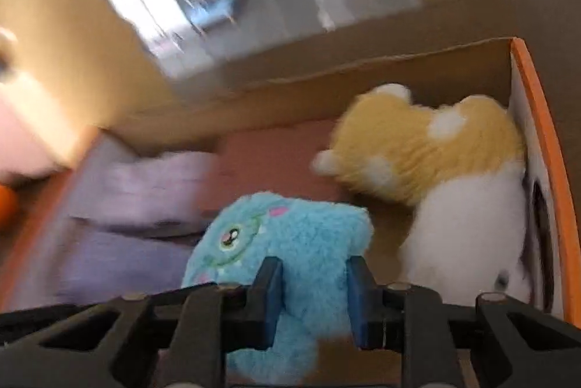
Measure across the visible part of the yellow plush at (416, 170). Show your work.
True size ≈ 5.2 cm
Endpoints: (412, 206), (425, 107)
Size in the image = √((425 - 412)² + (206 - 107)²) = 100 px
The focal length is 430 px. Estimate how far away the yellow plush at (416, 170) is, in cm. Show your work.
Depth = focal length × true size / size in the image = 430 × 5.2 / 100 = 22.4 cm
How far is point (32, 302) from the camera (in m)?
0.252
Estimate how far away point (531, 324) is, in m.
0.083
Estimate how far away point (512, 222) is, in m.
0.182
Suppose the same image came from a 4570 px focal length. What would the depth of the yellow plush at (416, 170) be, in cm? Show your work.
Depth = focal length × true size / size in the image = 4570 × 5.2 / 100 = 237.6 cm
